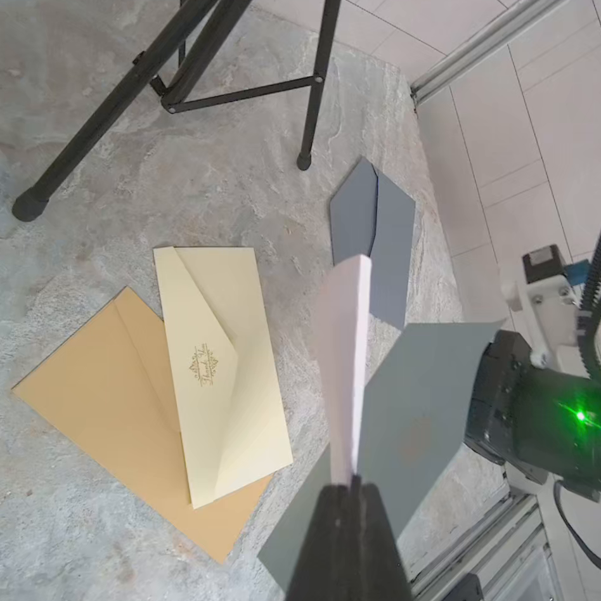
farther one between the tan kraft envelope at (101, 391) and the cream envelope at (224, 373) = the cream envelope
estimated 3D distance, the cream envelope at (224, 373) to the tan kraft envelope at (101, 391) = 105 millimetres
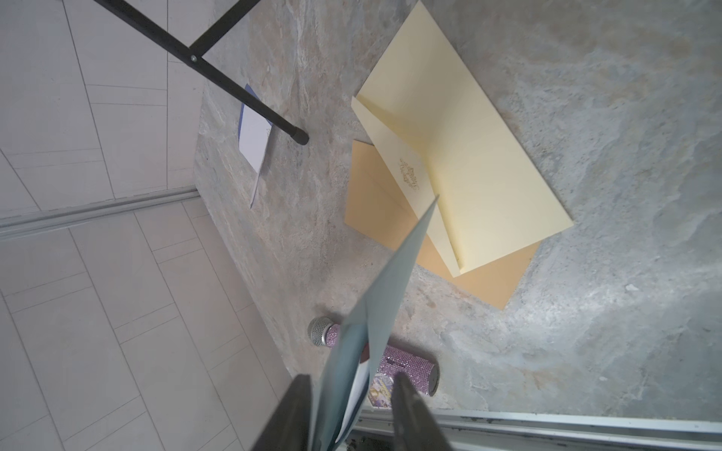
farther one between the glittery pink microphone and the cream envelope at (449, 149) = the glittery pink microphone
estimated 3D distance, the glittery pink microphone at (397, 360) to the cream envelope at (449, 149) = 259 millimetres
